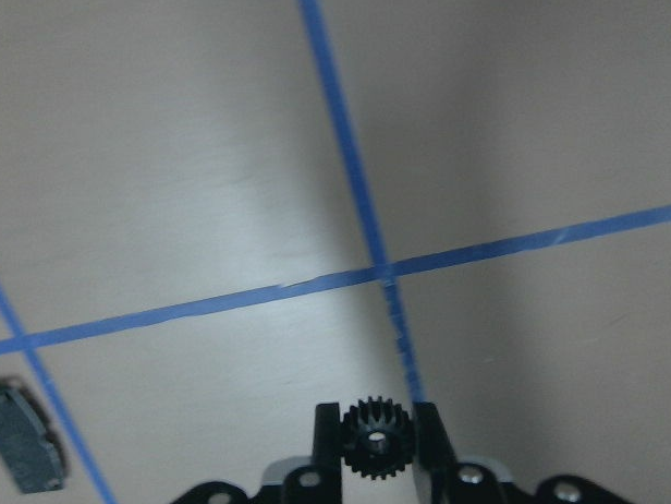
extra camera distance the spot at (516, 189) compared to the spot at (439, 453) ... 15.6 centimeters.
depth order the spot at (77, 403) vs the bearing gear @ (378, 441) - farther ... The spot at (77, 403).
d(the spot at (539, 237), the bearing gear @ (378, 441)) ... 19.5 centimeters.
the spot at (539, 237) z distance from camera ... 29.1 centimeters.
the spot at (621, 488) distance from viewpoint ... 35.1 centimeters.
